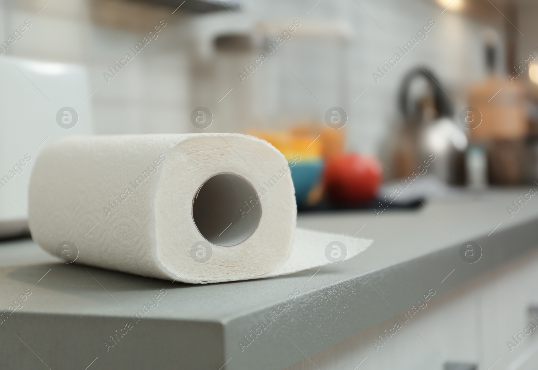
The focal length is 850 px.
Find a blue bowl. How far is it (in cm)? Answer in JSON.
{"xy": [305, 178], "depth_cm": 97.6}
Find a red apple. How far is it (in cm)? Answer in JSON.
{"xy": [352, 178], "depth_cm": 103.6}
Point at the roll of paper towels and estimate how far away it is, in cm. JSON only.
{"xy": [176, 208], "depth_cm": 59.2}
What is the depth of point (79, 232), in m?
0.636
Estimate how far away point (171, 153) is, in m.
0.589
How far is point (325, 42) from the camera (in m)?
1.213
